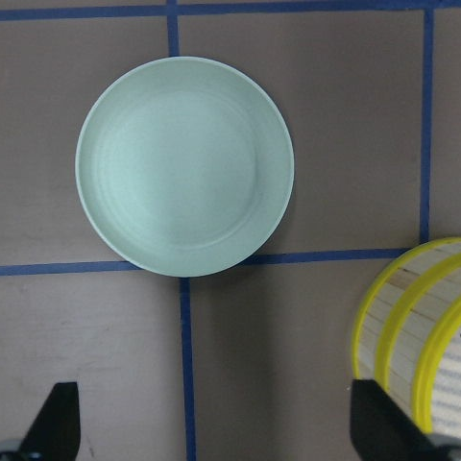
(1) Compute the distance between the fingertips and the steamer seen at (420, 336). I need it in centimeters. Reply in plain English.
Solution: Close to 26.1 centimetres.
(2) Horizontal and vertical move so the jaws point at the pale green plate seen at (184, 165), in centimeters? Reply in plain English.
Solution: Move 0.5 centimetres to the left and 9.3 centimetres up.
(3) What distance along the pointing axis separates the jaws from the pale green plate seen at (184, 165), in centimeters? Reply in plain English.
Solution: Looks like 27.8 centimetres.
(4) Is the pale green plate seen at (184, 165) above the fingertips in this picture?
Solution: Yes.
